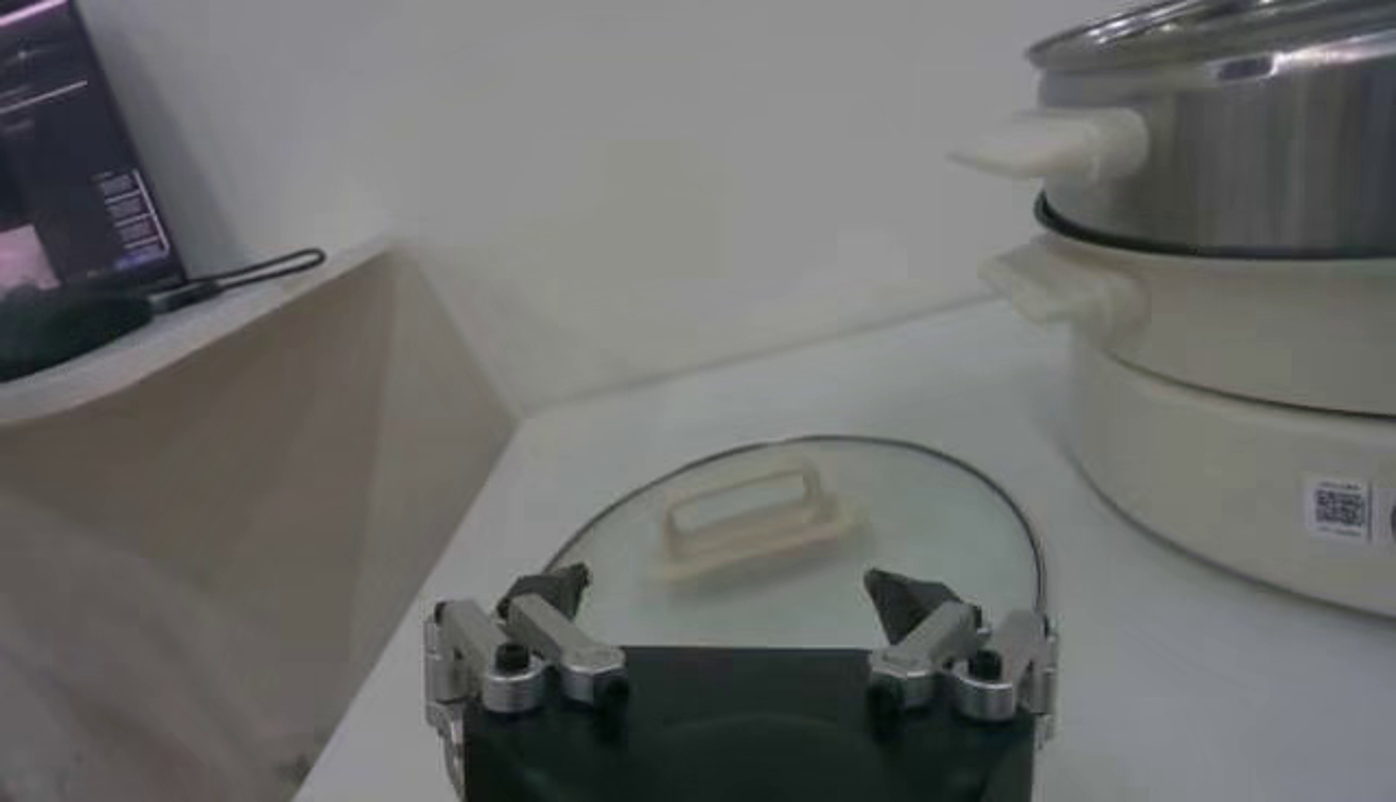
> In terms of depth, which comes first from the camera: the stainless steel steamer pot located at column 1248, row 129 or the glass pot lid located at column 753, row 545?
stainless steel steamer pot
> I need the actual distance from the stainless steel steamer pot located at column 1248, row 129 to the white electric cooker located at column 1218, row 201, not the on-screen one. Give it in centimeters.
2.3
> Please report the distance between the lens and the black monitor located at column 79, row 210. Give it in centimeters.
62.4
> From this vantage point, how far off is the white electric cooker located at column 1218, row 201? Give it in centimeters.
23.8
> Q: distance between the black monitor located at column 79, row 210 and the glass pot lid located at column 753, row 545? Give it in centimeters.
67.3
